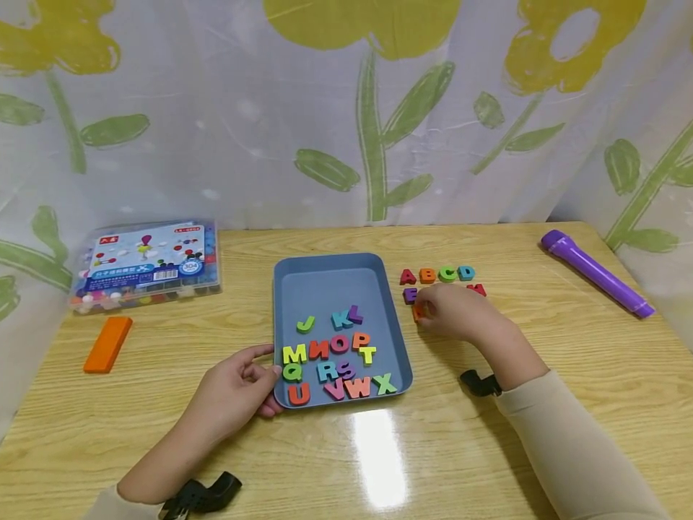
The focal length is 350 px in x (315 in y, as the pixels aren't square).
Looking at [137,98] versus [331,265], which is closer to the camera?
[137,98]

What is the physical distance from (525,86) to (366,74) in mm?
238

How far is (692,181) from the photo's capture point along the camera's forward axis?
52.7cm

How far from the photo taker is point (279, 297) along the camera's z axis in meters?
0.608

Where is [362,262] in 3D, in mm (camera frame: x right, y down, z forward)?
(31, 5, 641)

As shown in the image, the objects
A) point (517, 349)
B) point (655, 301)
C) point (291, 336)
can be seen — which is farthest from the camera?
point (655, 301)

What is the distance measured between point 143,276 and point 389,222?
0.453m

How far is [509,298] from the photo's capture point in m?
0.611

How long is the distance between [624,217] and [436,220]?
374mm

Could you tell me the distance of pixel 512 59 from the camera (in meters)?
0.460

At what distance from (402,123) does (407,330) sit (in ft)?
1.182

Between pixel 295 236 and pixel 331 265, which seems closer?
pixel 331 265

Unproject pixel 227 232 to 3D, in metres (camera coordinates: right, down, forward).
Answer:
(-0.234, -0.059, 0.711)

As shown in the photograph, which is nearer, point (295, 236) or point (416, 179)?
point (416, 179)

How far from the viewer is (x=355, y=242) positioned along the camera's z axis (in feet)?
2.296

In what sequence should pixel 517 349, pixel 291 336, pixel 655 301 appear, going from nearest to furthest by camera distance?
pixel 517 349, pixel 291 336, pixel 655 301

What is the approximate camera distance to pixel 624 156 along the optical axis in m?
0.644

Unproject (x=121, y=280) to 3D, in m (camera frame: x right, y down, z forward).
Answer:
(-0.348, 0.036, 0.572)

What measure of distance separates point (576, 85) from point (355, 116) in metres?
0.327

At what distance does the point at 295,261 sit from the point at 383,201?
20.9cm

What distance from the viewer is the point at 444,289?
513 millimetres

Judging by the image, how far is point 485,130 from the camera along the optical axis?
54.5 cm

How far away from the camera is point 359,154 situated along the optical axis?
54.1 cm
